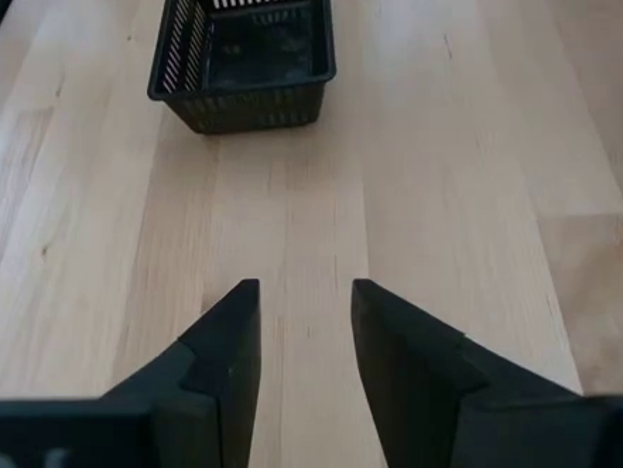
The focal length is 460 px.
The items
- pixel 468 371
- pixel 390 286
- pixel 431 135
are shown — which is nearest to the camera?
pixel 468 371

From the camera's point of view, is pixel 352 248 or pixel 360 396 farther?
pixel 352 248

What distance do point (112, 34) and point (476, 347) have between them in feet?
1.315

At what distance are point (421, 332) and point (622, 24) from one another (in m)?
0.342

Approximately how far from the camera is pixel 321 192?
27.9cm

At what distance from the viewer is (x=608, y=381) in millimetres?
219

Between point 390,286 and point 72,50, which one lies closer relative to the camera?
point 390,286

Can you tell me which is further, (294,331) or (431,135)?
(431,135)

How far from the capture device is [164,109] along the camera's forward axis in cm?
32.5

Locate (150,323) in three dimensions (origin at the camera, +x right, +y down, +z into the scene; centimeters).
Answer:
(-9.0, 5.0, 25.0)

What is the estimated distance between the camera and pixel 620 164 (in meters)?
0.270

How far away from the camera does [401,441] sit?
0.080 metres

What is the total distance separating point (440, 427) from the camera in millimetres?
68

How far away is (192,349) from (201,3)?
0.349 m

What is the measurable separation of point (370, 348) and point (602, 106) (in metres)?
0.273

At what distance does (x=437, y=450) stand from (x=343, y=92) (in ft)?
0.912

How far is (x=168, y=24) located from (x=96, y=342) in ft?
0.672

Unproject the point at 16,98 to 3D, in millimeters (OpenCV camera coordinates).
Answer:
(-239, -110, 348)

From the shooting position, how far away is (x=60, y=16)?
1.285ft

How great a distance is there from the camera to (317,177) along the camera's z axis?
28.5 centimetres

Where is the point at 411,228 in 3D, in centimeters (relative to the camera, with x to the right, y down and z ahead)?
(5.6, -0.3, 26.3)

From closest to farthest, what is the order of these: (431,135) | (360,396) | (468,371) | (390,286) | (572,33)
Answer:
(468,371) < (360,396) < (390,286) < (431,135) < (572,33)

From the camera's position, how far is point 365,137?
29.5 cm
